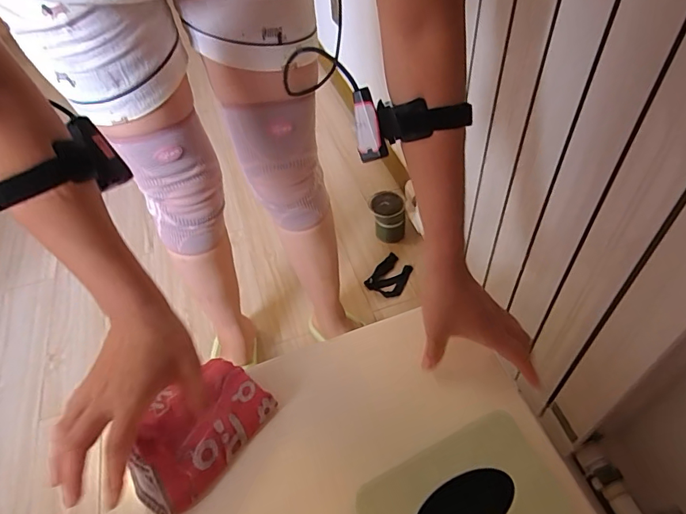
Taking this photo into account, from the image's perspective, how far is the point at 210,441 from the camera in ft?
1.491

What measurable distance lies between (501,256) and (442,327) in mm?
374

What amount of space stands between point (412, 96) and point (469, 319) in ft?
0.743

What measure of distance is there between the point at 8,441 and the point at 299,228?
2.284 feet

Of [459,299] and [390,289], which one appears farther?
[390,289]

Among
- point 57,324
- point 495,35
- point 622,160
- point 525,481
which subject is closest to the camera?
point 525,481

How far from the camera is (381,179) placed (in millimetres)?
1333

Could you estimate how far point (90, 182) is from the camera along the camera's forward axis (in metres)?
0.415

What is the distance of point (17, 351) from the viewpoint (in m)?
1.056

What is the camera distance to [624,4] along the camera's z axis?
0.360 meters

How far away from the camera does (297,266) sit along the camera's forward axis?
0.846m

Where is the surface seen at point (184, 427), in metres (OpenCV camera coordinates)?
(-0.158, 0.171, 0.470)

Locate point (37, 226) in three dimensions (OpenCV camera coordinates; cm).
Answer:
(-25.2, -2.6, 39.6)

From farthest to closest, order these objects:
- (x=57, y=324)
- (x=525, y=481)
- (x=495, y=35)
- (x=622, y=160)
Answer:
(x=57, y=324)
(x=495, y=35)
(x=622, y=160)
(x=525, y=481)

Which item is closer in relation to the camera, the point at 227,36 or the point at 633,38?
the point at 633,38

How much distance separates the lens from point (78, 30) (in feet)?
1.597

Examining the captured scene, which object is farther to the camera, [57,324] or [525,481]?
[57,324]

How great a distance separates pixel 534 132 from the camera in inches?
21.04

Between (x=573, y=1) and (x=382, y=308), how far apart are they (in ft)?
2.474

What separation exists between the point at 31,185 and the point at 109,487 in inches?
10.03

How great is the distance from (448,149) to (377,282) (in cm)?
70.6

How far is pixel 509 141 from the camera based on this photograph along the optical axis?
0.572 metres

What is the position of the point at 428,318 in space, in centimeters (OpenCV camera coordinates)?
(9.0, 6.4, 46.0)
